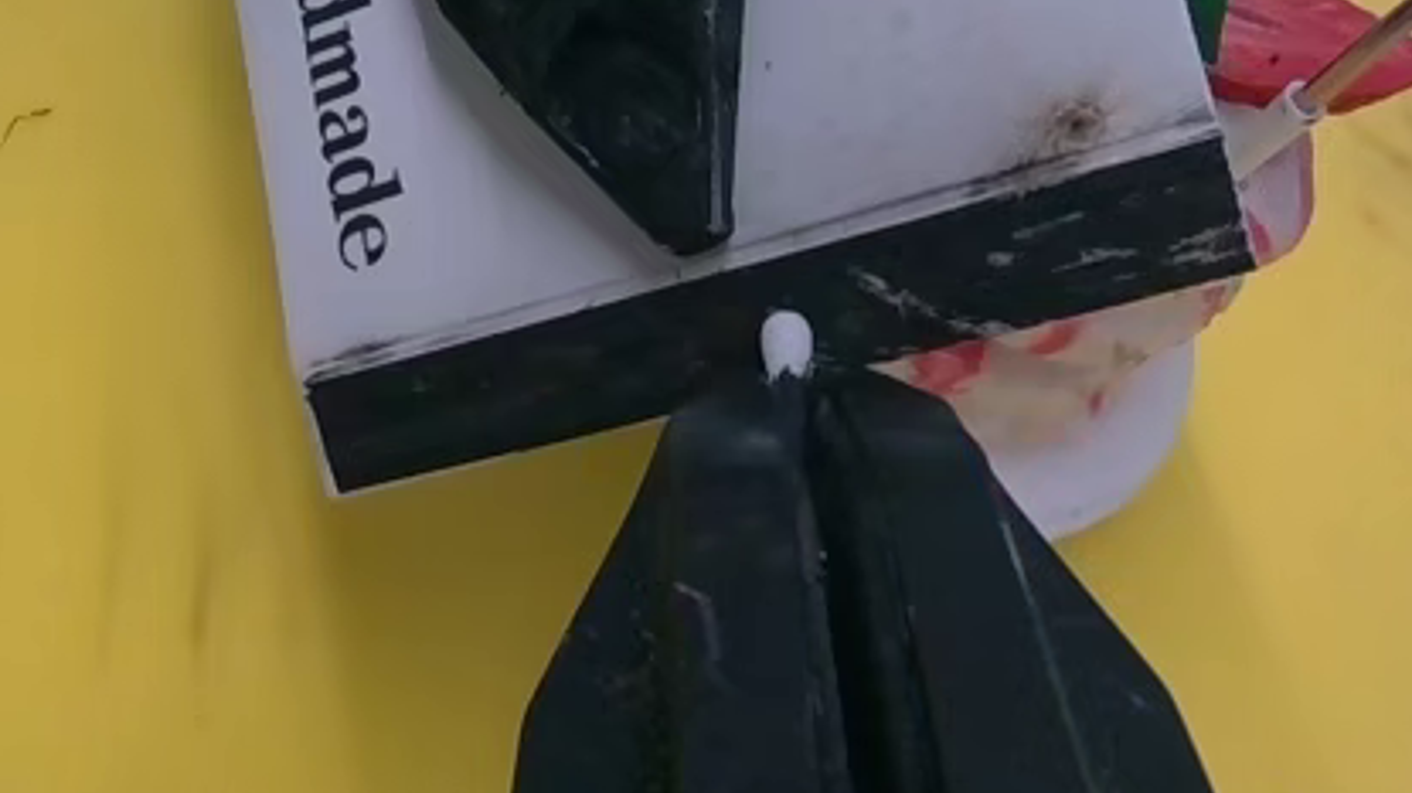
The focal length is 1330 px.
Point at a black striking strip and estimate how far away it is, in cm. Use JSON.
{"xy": [1134, 229], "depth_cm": 10.2}
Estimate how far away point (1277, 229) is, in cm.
18.4
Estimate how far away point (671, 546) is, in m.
0.074
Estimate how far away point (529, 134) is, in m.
0.120
